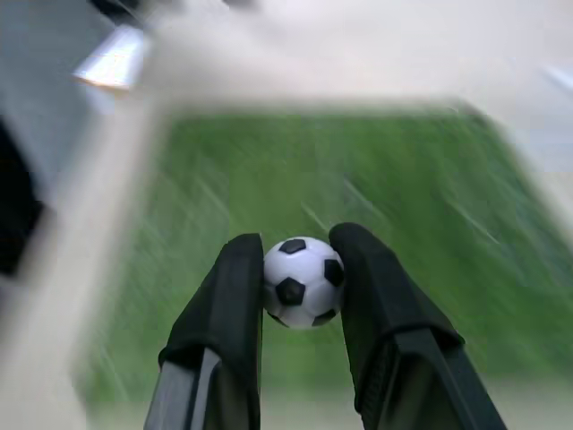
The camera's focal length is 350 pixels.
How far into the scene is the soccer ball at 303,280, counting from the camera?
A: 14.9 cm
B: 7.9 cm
B
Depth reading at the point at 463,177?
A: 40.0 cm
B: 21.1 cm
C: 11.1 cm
B
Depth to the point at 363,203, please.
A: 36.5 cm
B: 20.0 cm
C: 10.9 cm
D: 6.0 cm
B
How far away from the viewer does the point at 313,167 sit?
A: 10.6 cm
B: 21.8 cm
B
